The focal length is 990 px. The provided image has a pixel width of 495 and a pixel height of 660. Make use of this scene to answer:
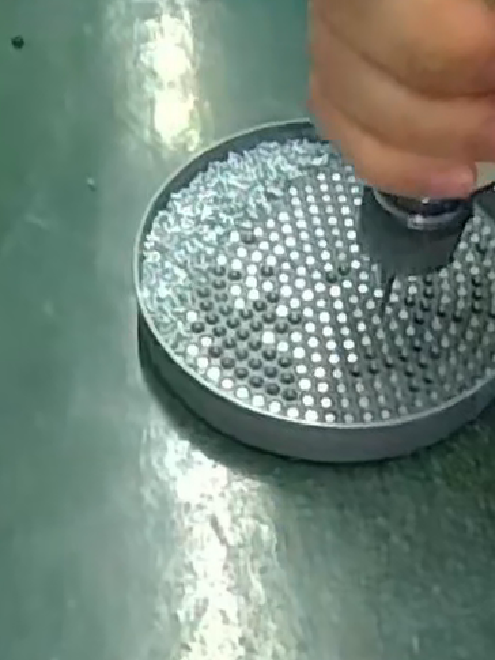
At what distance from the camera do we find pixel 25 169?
0.33 m

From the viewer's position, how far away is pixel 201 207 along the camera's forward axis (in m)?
0.31

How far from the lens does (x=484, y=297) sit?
29.1 centimetres

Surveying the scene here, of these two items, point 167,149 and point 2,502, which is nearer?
point 2,502

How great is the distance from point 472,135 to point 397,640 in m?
0.12

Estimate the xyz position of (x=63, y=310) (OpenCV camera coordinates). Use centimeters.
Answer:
(-5.5, -0.6, 29.7)

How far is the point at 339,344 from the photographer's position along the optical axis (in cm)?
28.2

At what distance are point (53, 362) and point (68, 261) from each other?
0.125ft

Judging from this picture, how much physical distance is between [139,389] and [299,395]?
4.6cm

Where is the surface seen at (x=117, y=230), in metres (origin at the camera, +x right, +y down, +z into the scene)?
(-0.042, -0.032, 0.319)

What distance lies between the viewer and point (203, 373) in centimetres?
27.6

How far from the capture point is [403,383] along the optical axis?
0.28 meters

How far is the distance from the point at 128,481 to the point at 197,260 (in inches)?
2.79

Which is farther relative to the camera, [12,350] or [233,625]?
[12,350]

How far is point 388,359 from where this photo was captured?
279 mm

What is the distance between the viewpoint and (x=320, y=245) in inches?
12.03

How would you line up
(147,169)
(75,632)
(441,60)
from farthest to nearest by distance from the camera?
(147,169) → (75,632) → (441,60)

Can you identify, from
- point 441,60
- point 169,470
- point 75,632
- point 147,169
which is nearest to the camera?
point 441,60

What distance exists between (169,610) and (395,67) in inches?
5.43

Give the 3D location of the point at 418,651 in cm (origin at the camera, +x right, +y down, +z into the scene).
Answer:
(4.1, 7.7, 23.9)

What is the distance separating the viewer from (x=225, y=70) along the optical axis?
36.2cm

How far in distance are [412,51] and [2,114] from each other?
195mm

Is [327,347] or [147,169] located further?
[147,169]
